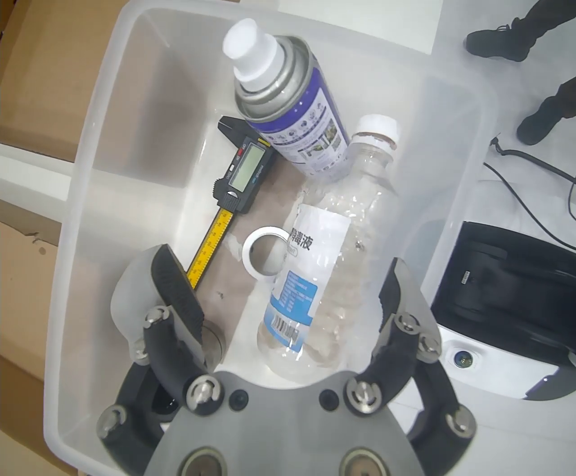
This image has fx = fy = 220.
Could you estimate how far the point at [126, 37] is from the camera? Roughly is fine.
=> The camera is 0.10 meters from the point at [126, 37].
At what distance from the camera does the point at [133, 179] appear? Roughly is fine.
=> Its depth is about 0.14 meters.
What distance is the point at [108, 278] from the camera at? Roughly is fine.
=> 0.15 meters.
